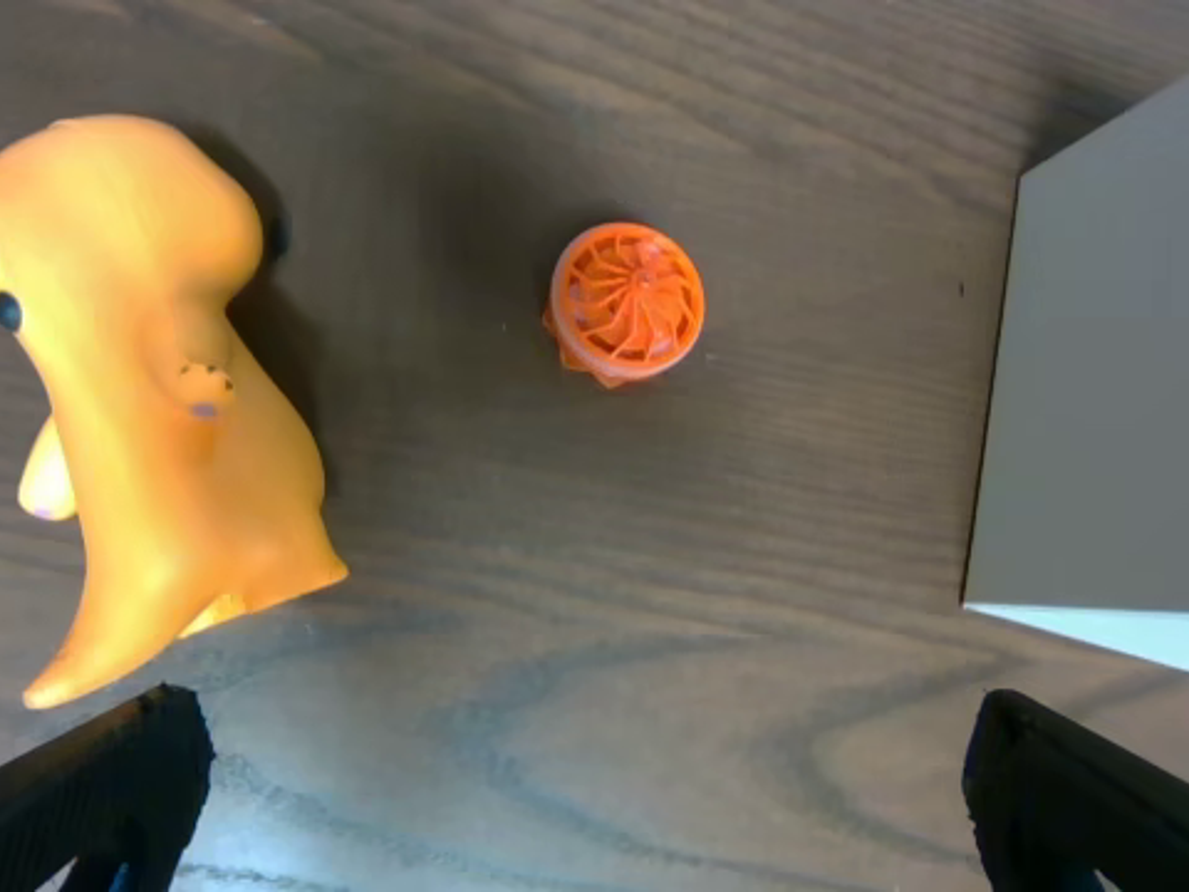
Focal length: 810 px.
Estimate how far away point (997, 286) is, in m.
0.33
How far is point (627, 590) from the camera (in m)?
0.27
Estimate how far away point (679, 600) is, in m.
0.28
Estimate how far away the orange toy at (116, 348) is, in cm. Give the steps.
True size ≈ 13.0 cm
Edges: (63, 121), (185, 634)
Apparent size = √((185 - 63)² + (634 - 121)²) = 527 px
Distance = focal length × true size / apparent size = 810 × 13.0 / 527 = 20.0 cm
